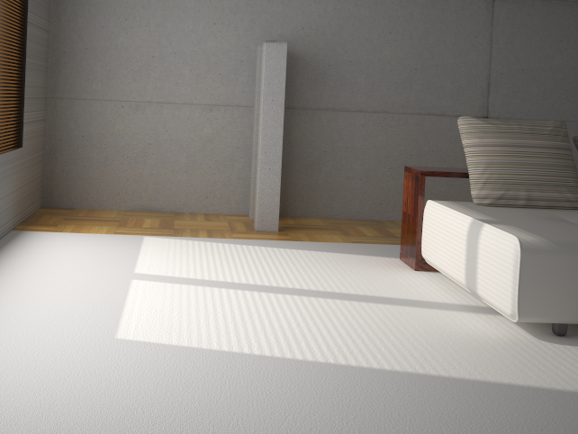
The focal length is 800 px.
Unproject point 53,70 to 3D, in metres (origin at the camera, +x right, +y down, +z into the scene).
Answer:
(-2.31, -1.43, 7.58)

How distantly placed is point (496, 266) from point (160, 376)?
2.01 m

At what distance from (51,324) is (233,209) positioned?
415cm

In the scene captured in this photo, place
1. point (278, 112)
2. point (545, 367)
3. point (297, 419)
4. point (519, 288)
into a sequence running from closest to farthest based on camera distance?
point (297, 419) < point (545, 367) < point (519, 288) < point (278, 112)

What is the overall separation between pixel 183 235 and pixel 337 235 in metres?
1.39

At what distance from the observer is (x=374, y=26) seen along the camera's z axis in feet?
26.0

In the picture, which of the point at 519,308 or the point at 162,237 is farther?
the point at 162,237

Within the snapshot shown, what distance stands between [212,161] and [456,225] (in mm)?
3416

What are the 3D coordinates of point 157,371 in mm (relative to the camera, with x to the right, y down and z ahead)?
(-561, 649, 3433)

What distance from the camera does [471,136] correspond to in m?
5.70

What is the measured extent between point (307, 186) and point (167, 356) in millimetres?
4611

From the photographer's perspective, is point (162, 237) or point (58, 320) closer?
point (58, 320)

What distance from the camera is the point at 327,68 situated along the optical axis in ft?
26.0

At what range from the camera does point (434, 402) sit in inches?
131

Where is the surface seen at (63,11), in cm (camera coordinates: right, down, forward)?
(-221, -201, 751)

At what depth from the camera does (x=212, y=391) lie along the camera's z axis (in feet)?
10.7

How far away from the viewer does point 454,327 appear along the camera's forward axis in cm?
444

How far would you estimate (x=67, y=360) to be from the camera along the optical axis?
348 cm

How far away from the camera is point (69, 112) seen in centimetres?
767

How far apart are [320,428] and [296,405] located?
0.21 meters

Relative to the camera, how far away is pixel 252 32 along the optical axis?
7.79 m

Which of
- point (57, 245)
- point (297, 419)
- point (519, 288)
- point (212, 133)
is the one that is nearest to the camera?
point (297, 419)

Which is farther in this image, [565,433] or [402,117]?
[402,117]
